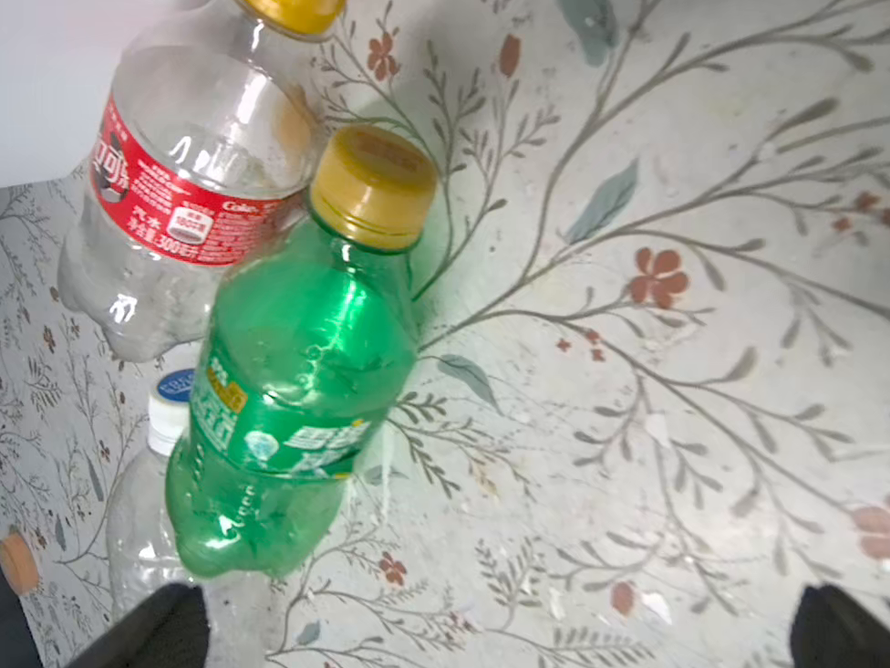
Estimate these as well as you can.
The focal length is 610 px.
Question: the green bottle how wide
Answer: Approx. 5.4 cm.

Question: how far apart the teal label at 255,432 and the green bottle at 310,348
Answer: Approx. 2.9 cm.

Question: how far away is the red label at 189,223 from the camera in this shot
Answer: Approx. 18.0 cm.

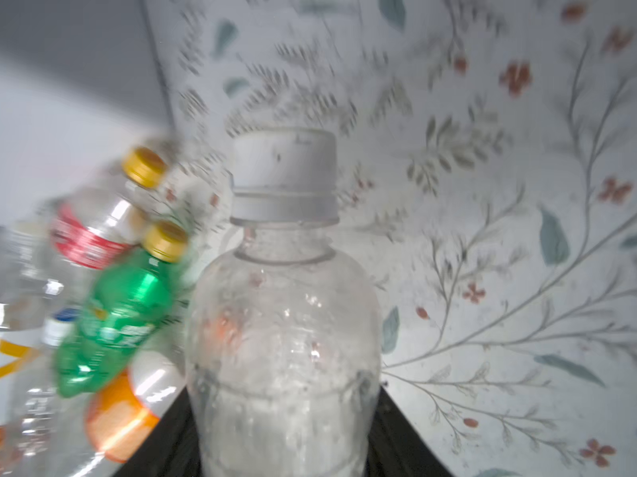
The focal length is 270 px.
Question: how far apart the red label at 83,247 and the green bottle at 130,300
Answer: Approx. 5.6 cm.

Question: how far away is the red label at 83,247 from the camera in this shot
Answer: Approx. 20.7 cm.

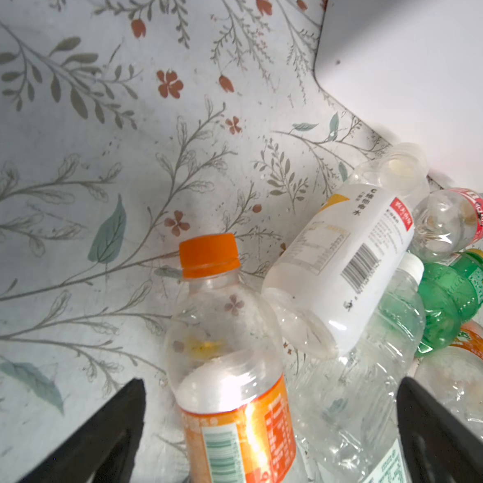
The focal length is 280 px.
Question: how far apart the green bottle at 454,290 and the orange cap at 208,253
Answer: Approx. 23.0 cm.

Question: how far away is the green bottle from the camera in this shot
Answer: Approx. 25.0 cm.

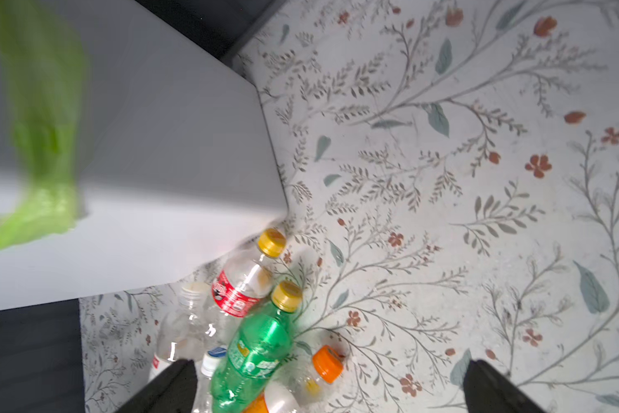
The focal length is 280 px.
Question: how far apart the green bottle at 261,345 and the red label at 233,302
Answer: Approx. 5.5 cm.

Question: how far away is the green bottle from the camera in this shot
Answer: Approx. 28.4 cm.

